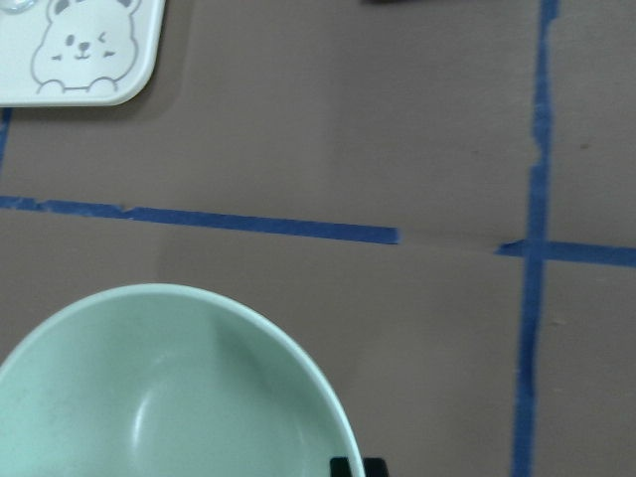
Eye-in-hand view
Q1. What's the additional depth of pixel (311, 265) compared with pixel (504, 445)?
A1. My estimate is 4.5 cm.

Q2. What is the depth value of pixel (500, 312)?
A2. Roughly 24.4 cm from the viewpoint.

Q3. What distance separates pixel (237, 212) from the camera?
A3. Estimated at 30.0 cm.

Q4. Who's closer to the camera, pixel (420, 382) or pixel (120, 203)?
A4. Pixel (420, 382), it seems.

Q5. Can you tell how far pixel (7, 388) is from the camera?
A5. The depth is 16.7 cm.

